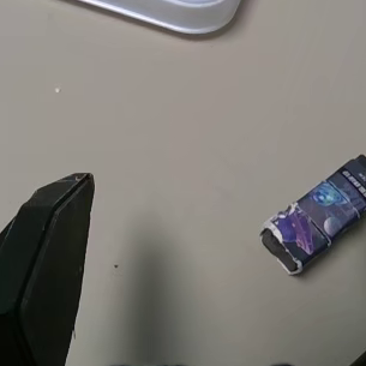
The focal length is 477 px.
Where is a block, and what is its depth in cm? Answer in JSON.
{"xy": [321, 215], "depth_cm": 14.7}
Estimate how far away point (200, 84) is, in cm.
17.9
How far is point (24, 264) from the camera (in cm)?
8.2
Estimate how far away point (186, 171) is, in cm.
16.5
